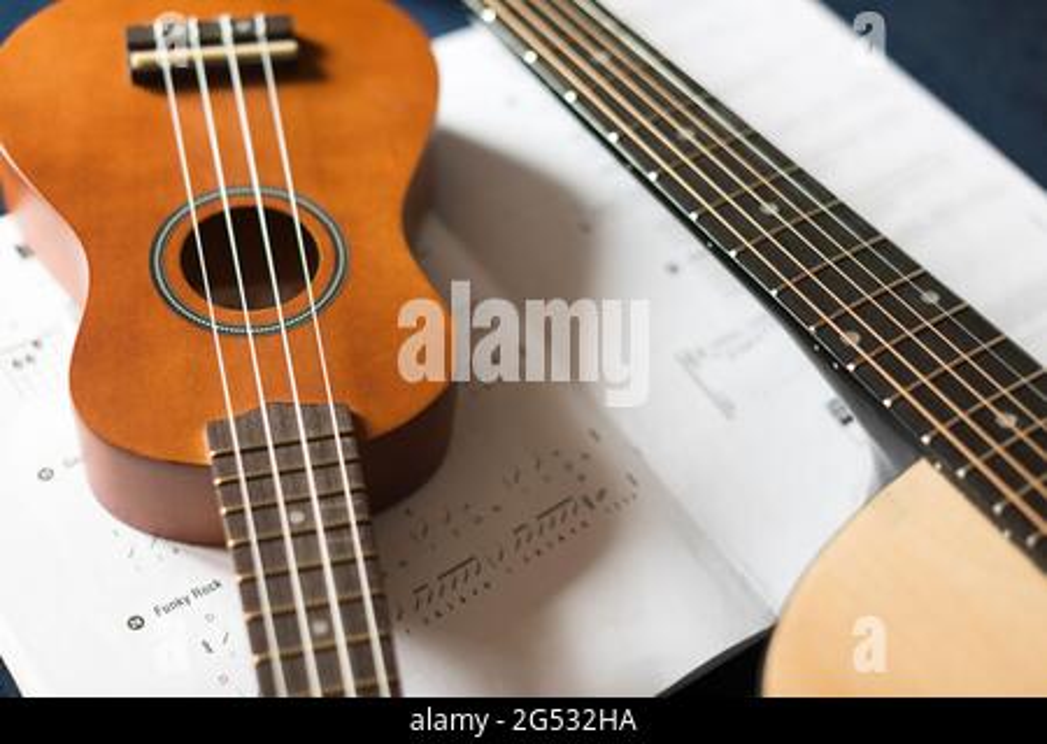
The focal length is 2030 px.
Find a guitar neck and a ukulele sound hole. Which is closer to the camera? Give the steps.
Guitar neck: pixel (303, 552), depth ≈ 63.6 cm
Ukulele sound hole: pixel (250, 259), depth ≈ 73.0 cm
Comparison: 63.6 < 73.0
Closer to the camera: guitar neck
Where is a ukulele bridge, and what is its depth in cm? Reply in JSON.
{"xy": [208, 45], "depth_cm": 75.6}
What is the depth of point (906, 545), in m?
0.639
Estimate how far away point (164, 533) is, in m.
0.691
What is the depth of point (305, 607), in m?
0.624
